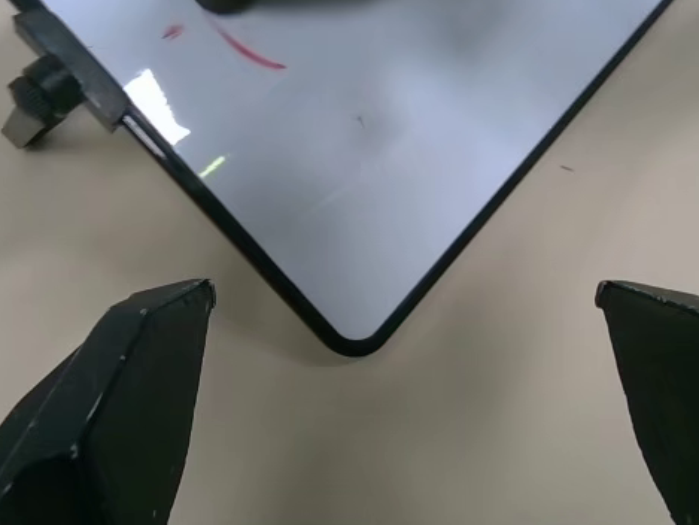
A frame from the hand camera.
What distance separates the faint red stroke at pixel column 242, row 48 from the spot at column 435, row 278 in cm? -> 8.9 cm
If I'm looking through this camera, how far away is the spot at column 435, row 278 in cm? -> 18.6 cm
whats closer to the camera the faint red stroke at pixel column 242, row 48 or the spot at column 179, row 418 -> The spot at column 179, row 418
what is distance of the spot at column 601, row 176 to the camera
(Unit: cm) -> 21.0 cm
